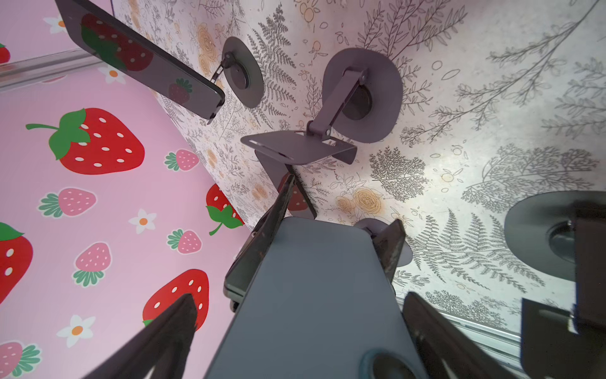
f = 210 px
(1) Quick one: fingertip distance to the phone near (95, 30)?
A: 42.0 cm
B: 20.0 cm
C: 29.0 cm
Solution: C
